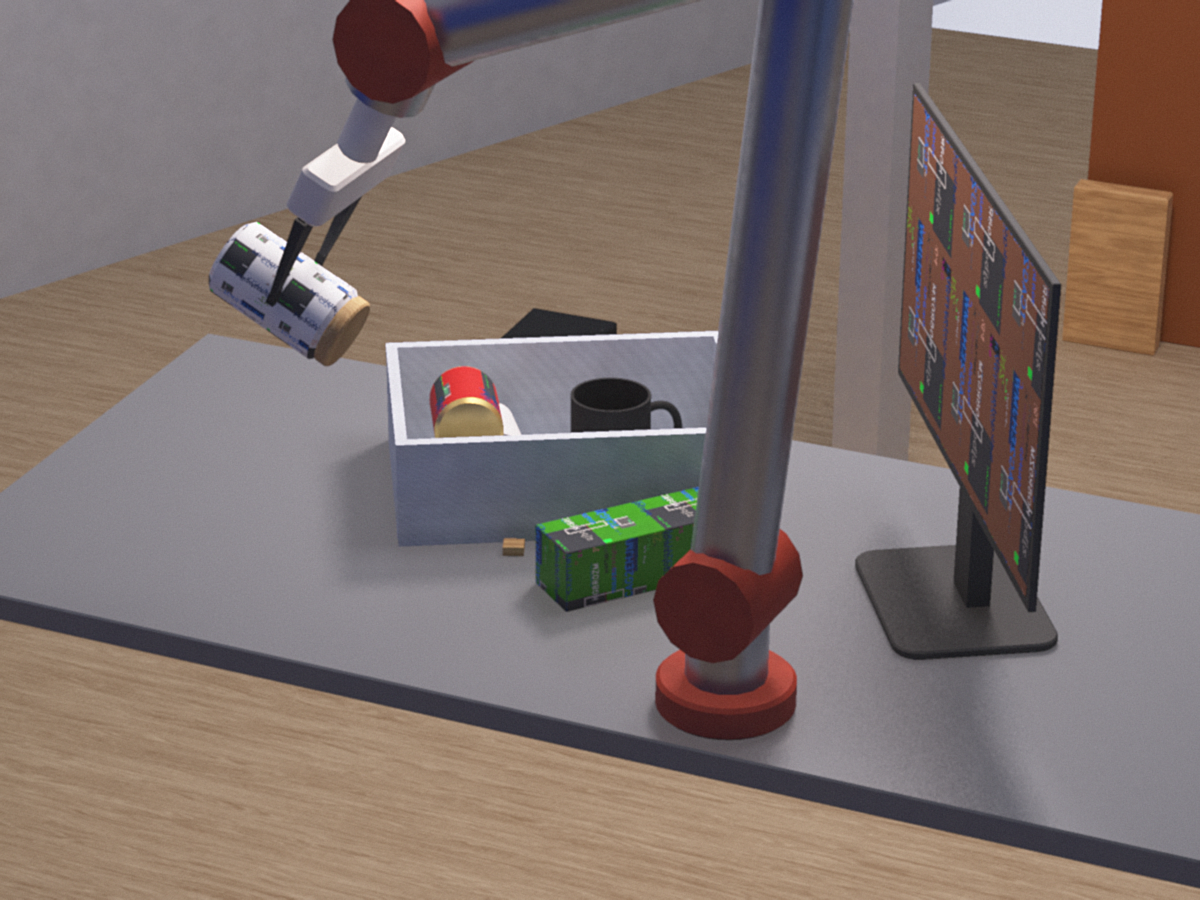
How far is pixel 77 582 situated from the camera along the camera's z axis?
3.207 m

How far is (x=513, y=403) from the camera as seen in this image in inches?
137.67

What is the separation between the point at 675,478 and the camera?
129.12 inches

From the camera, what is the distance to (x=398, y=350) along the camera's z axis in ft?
11.330

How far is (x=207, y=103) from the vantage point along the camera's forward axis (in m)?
6.438

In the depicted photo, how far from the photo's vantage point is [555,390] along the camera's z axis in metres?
3.495

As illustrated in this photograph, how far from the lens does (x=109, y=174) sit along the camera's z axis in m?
6.324

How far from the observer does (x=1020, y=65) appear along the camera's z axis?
7.559m

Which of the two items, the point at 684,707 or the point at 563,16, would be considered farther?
the point at 684,707

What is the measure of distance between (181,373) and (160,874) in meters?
1.011

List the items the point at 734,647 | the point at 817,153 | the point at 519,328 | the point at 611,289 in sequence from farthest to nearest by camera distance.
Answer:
the point at 611,289, the point at 519,328, the point at 734,647, the point at 817,153

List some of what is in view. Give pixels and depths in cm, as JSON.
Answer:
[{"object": "jar", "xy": [303, 299], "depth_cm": 300.1}, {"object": "block", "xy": [513, 547], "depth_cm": 325.8}]

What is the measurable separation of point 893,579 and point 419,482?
50.6 centimetres

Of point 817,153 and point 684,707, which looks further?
point 684,707

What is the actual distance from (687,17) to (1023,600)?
15.144 ft

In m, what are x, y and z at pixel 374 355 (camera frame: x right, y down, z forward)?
(-0.437, -0.183, 6.000)

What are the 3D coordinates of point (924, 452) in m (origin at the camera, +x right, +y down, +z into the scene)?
(0.590, 0.005, 5.631)

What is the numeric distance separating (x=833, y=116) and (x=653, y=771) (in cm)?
211.7
